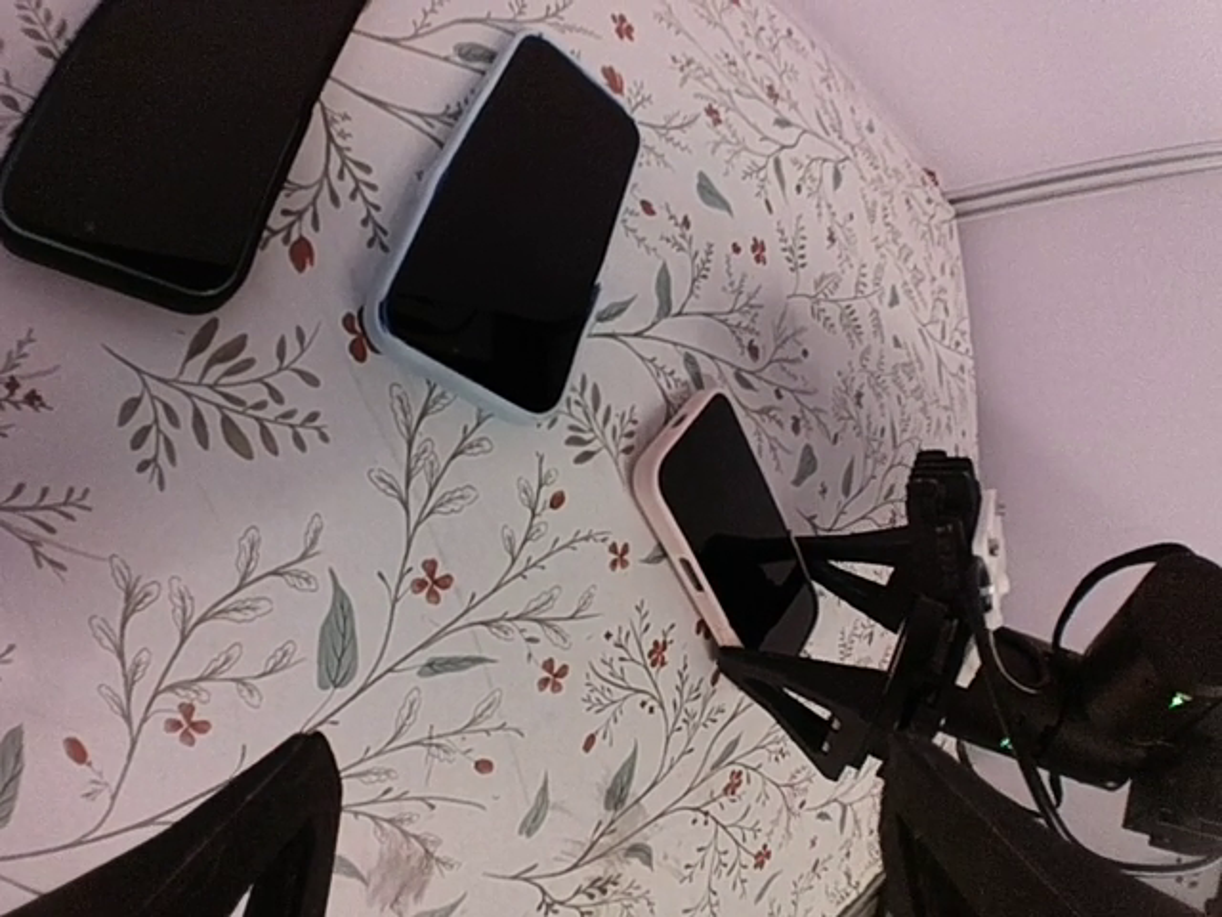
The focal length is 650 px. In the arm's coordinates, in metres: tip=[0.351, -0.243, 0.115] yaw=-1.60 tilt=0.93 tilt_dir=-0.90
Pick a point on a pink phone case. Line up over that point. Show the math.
Pink phone case: pixel (646, 488)
Going straight down, the gripper lands at: (334, 655)
Gap right in the picture ≈ 0.125 m
Gap up in the picture ≈ 0.052 m
Picture right, in the arm's axes = (cos(yaw), sin(yaw)) = (cos(-1.60), sin(-1.60)) = (-0.029, -1.000)
Picture up, in the arm's axes = (-sin(yaw), cos(yaw)) = (1.000, -0.029)
Move = gap right · picture right + gap up · picture up = 0.125 · (-0.029, -1.000) + 0.052 · (1.000, -0.029) = (0.048, -0.127) m
New position = tip + move = (0.351, -0.243) + (0.048, -0.127) = (0.399, -0.370) m
Distance to move = √(0.048² + (-0.127)²) = 0.136 m
Lined up to begin with (within 0.02 m)? 0.136 ≥ 0.02, so no
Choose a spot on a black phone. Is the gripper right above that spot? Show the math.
Black phone: pixel (489, 295)
Going straight down, the gripper lands at: (334, 655)
Gap right in the picture ≈ 0.044 m
Gap up in the picture ≈ 0.111 m
Picture right, in the arm's axes = (cos(yaw), sin(yaw)) = (cos(-1.60), sin(-1.60)) = (-0.029, -1.000)
Picture up, in the arm's axes = (-sin(yaw), cos(yaw)) = (1.000, -0.029)
Move = gap right · picture right + gap up · picture up = 0.044 · (-0.029, -1.000) + 0.111 · (1.000, -0.029) = (0.110, -0.047) m
New position = tip + move = (0.351, -0.243) + (0.110, -0.047) = (0.461, -0.290) m
Distance to move = √(0.110² + (-0.047)²) = 0.120 m
Lined up (within 0.02 m)? 0.120 ≥ 0.02, so no
